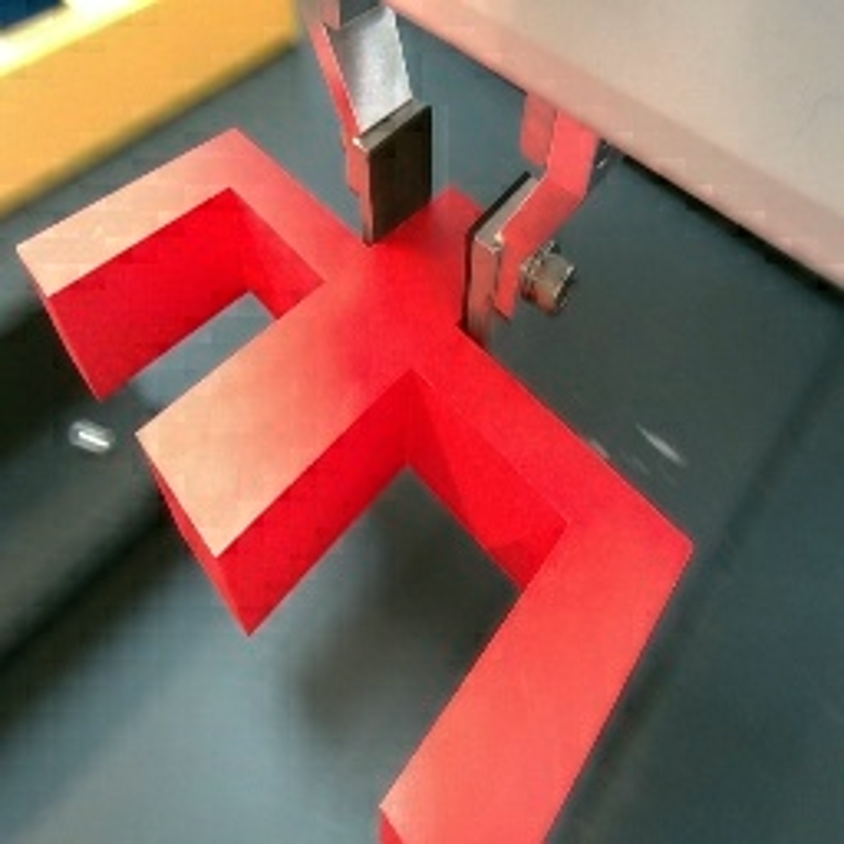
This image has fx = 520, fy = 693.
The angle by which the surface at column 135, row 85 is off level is 90°.
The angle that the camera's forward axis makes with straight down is 34°.
